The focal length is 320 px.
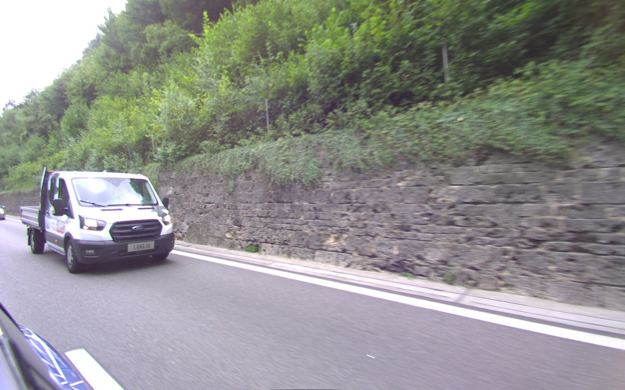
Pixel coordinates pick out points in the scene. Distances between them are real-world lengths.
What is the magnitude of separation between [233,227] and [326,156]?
3.41 m

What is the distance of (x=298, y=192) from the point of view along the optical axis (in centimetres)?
789

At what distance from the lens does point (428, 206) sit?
18.6ft

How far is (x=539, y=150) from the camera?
4.77m

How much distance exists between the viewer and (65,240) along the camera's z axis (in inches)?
294

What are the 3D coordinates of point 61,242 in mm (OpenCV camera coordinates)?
(-5594, 1084, 7375)

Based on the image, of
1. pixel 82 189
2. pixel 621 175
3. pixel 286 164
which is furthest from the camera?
pixel 82 189

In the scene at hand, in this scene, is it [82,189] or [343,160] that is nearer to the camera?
[343,160]

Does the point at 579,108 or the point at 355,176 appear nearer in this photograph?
the point at 579,108

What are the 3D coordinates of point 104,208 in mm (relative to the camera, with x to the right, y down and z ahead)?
(-5115, 362, 8164)

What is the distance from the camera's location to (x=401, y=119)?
6507 millimetres

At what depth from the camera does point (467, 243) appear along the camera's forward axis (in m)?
5.12

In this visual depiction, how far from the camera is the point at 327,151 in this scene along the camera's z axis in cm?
750

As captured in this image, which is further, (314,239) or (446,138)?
(314,239)

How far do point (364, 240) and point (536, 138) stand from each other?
324 centimetres

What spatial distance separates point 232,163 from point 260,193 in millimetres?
1740

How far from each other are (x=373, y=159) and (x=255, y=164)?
3825mm

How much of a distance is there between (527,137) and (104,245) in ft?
29.3

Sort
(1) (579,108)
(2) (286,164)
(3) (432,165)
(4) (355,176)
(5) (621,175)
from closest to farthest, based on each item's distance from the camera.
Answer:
(5) (621,175) → (1) (579,108) → (3) (432,165) → (4) (355,176) → (2) (286,164)

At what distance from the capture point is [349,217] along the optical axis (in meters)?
6.68

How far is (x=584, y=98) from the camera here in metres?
4.58

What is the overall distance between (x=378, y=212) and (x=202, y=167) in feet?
23.0

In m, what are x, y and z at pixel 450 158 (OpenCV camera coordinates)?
(2.49, -0.60, 5.66)
